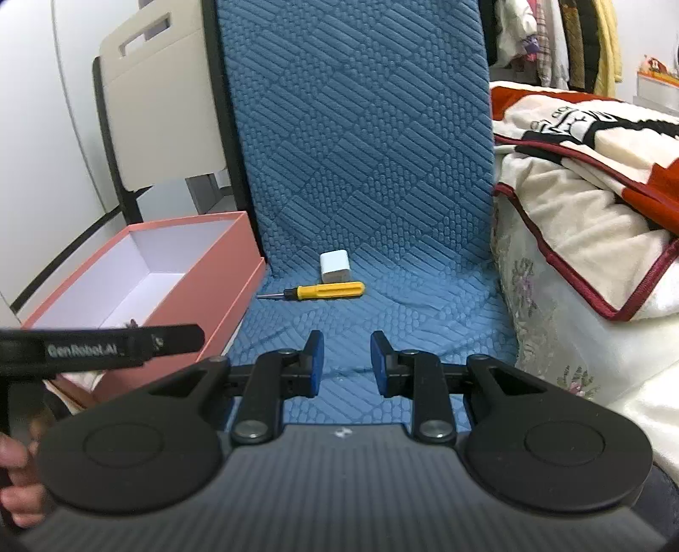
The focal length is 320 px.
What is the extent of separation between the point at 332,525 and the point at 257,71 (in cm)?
46.4

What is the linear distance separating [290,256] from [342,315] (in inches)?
5.57

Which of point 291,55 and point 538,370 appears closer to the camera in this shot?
point 538,370

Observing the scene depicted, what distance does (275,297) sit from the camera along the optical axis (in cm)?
45.7

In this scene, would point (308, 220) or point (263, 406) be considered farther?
point (308, 220)

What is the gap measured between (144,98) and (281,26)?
27.7cm

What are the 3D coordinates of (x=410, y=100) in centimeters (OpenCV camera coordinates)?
(8.5, -20.8, 36.0)

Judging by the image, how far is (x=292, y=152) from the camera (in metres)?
0.421

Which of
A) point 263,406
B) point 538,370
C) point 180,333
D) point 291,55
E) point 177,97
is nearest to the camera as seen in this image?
point 263,406

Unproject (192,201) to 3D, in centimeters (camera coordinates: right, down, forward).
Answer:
(-52.0, -21.3, 98.4)

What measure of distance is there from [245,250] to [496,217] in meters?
0.367

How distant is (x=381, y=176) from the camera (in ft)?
1.375

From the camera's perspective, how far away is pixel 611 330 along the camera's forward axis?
0.512 ft

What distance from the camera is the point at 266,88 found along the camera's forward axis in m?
0.379

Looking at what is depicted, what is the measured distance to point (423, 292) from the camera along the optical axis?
1.374 ft

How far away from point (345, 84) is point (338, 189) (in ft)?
0.487

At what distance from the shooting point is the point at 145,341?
0.444 ft

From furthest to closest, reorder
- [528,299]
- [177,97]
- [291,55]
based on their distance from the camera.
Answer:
[177,97] → [291,55] → [528,299]

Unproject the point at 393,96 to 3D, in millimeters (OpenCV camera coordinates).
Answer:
(63, -213, 362)

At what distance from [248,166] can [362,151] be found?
0.544 ft

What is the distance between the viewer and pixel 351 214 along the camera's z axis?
455mm

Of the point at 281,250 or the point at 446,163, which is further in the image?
the point at 281,250

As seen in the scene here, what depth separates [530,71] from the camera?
116.7 centimetres
